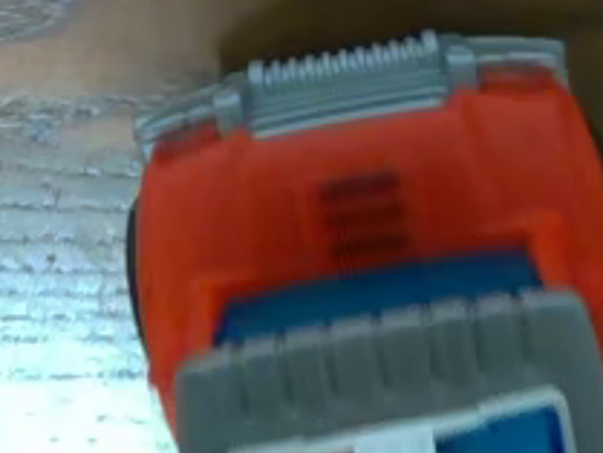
How far into the scene is the point at x=56, y=174, counting from the camera?
(A) 148 millimeters (B) 219 millimeters
-> A
What's the depth of the point at x=289, y=336 in this frame?
(A) 168 millimeters (B) 86 millimeters (C) 326 millimeters (D) 45 millimeters
-> B
Give the depth of the point at x=70, y=88 relative to the camera.
(A) 144 millimeters (B) 71 millimeters (C) 293 millimeters
-> A
How far from the camera would you say the point at x=523, y=177 is?
(A) 146 millimeters (B) 101 millimeters
-> B
